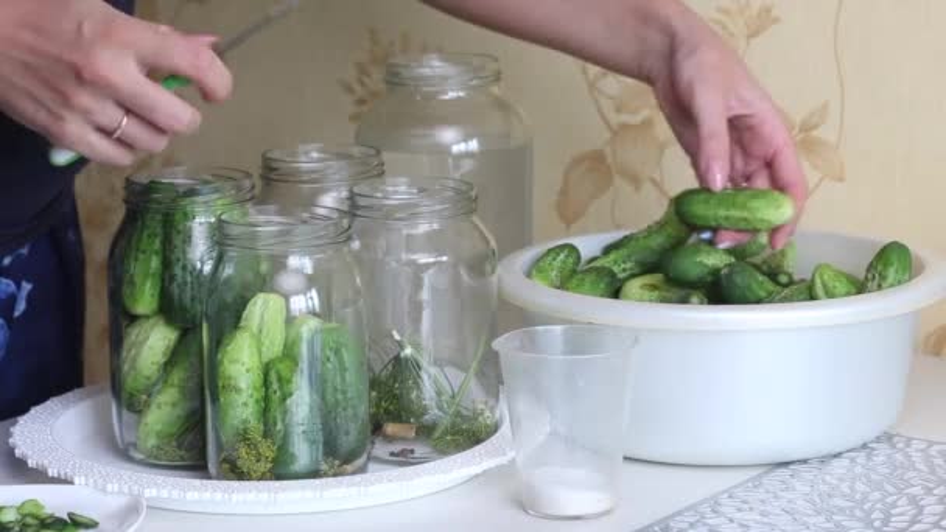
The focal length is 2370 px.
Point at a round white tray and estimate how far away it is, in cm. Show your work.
Pixel: (112, 472)
Endpoints: (10, 444), (504, 462)
Apparent size = sqrt((504 - 10)^2 + (462 - 444)^2) = 494 px
True size ≈ 30.5 cm
Depth = focal length * true size / apparent size = 2370 * 30.5 / 494 = 146.3 cm
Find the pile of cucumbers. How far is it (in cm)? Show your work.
Pixel: (713, 266)
Endpoints: (536, 260), (909, 257)
Apparent size = sqrt((909 - 536)^2 + (260 - 257)^2) = 373 px
True size ≈ 24.9 cm
Depth = focal length * true size / apparent size = 2370 * 24.9 / 373 = 158.2 cm
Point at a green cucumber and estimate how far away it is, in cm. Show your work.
Pixel: (296, 403)
Endpoints: (293, 478), (299, 316)
Apparent size = sqrt((299 - 293)^2 + (478 - 316)^2) = 162 px
True size ≈ 9.9 cm
Depth = focal length * true size / apparent size = 2370 * 9.9 / 162 = 144.8 cm
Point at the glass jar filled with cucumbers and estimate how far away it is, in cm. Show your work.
Pixel: (165, 307)
Endpoints: (150, 462), (181, 167)
Apparent size = sqrt((181 - 150)^2 + (462 - 167)^2) = 297 px
True size ≈ 19.1 cm
Depth = focal length * true size / apparent size = 2370 * 19.1 / 297 = 152.4 cm
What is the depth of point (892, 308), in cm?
149.4
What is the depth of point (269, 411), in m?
1.449
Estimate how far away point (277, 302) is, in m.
1.453
